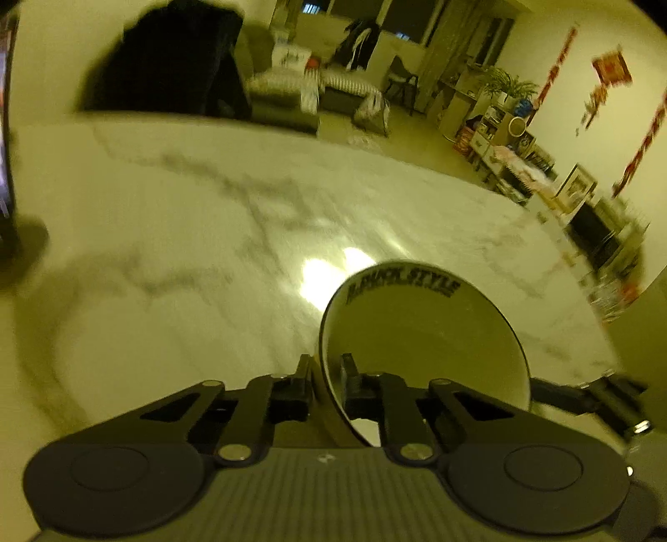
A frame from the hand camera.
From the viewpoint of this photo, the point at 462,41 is 3.1 m away.
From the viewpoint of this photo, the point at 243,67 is 1.6 m away.
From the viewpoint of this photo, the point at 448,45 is 3.1 m away.
